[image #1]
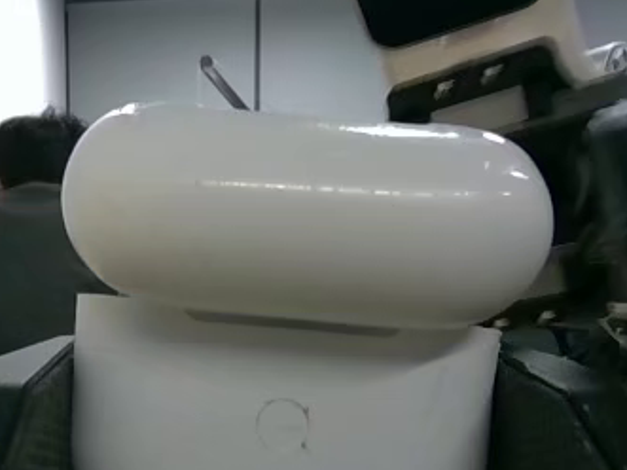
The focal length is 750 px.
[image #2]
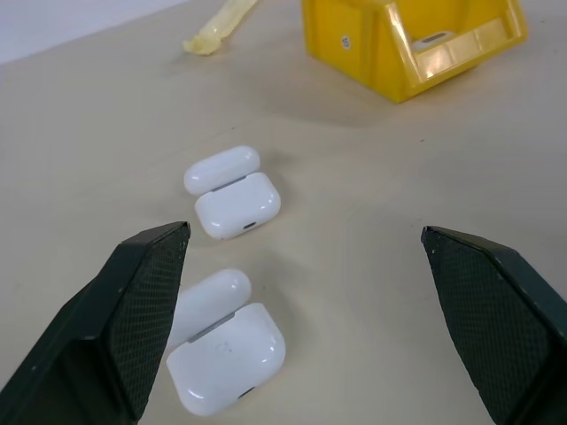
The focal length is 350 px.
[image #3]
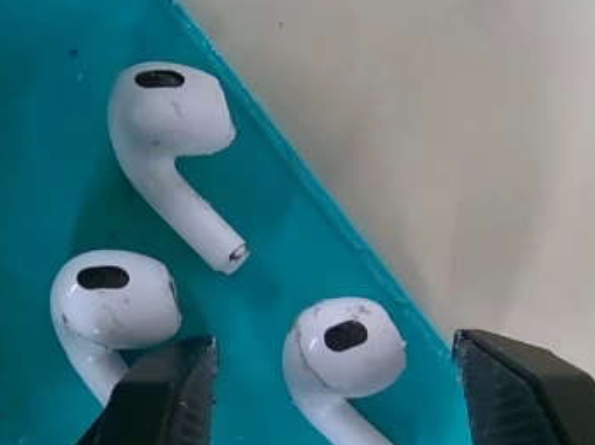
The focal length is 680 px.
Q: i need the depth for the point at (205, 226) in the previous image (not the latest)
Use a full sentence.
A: The point at (205, 226) in the previous image (not the latest) lies at roughly 20.5 centimeters from the camera.
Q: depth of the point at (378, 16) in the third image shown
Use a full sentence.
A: The point at (378, 16) in the third image shown has a depth from the camera of 12.6 centimeters.
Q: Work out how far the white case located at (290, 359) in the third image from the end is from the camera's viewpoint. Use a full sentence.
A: From the look of it, the white case located at (290, 359) in the third image from the end is 8.5 centimeters from the camera.
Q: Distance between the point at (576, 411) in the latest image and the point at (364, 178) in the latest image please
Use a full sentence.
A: In the real scene, the point at (576, 411) in the latest image and the point at (364, 178) in the latest image are separated by 6.1 centimeters, point to point.
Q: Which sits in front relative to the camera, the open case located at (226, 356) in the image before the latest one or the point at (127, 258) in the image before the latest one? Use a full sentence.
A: The open case located at (226, 356) in the image before the latest one and the point at (127, 258) in the image before the latest one differ in depth, and the closer of them is the point at (127, 258) in the image before the latest one.
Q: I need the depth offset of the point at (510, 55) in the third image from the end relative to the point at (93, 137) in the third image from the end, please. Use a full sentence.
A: The offset in depth of the point at (510, 55) in the third image from the end relative to the point at (93, 137) in the third image from the end is 9.9 centimeters.
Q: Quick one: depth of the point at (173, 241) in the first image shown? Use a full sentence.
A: The distance from the camera to the point at (173, 241) in the first image shown is 7.6 centimeters.
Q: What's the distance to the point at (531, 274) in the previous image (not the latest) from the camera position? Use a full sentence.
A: The distance between the camera and the point at (531, 274) in the previous image (not the latest) comes out to 6.7 centimeters.
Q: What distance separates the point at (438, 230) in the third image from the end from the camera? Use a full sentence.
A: Looking through the camera, the point at (438, 230) in the third image from the end is about 7.8 centimeters away.
